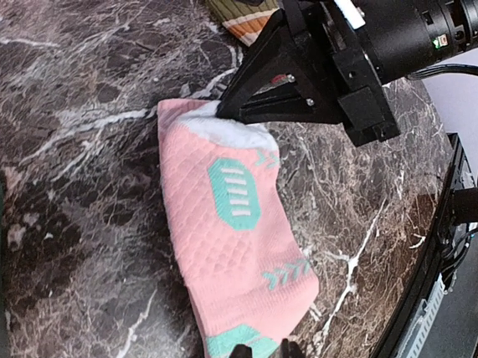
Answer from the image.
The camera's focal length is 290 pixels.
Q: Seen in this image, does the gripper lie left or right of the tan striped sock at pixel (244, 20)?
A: right
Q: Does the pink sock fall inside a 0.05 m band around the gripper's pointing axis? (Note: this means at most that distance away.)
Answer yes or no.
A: yes
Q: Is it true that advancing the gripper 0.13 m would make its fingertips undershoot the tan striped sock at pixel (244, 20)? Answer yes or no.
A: yes
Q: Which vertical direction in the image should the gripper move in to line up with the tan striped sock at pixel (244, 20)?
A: up
